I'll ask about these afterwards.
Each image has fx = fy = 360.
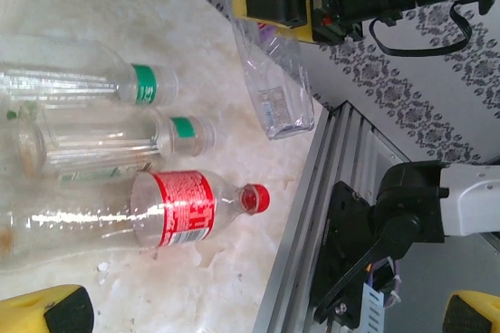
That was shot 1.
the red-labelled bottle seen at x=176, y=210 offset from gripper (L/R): Left: 2.7 inches
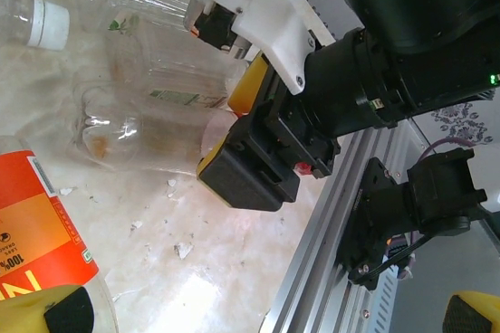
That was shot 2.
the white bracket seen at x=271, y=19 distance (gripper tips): 5.8 inches
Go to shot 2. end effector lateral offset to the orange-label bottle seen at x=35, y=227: Left: 4.4 inches
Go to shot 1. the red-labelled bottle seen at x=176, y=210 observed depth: 10.6 inches
